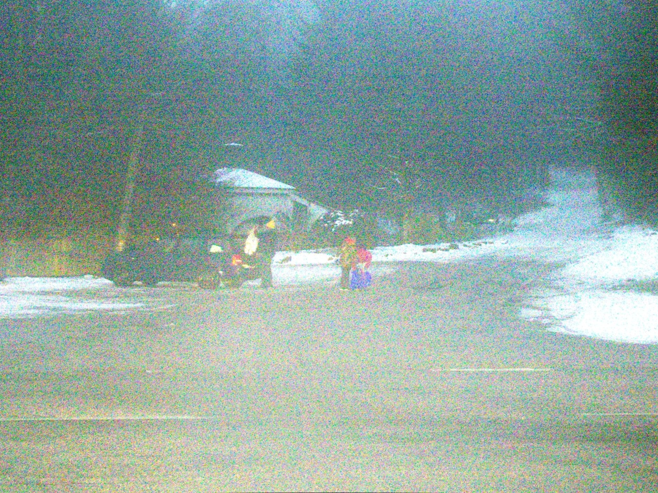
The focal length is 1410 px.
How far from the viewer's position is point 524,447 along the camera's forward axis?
9.54 meters

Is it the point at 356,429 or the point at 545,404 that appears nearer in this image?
the point at 356,429

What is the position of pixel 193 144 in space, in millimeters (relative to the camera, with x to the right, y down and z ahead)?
(-4293, -3189, 44586)

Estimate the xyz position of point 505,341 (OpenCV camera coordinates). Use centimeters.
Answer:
(252, 134, 2013)

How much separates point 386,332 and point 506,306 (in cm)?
847

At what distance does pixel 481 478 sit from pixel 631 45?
102 feet

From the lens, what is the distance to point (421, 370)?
15.3 meters

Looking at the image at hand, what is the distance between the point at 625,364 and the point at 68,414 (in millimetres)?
7296

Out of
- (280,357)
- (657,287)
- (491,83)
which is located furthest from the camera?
(491,83)

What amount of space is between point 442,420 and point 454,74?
183ft

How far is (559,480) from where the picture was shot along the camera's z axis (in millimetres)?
8616

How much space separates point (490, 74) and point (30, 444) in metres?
58.9

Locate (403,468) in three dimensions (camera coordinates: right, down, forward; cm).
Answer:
(48, 142, 907)

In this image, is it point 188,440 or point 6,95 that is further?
point 6,95

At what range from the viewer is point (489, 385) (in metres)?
14.0

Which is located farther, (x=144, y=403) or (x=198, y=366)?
(x=198, y=366)

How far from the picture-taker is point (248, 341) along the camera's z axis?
1949cm

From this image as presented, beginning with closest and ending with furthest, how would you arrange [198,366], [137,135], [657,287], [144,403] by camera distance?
1. [144,403]
2. [198,366]
3. [657,287]
4. [137,135]

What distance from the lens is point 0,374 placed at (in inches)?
570

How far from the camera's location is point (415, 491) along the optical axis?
8.12 meters

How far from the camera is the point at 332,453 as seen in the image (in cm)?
947

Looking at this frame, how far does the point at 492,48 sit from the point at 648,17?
2927 centimetres

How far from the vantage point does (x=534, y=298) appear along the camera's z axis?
109 feet
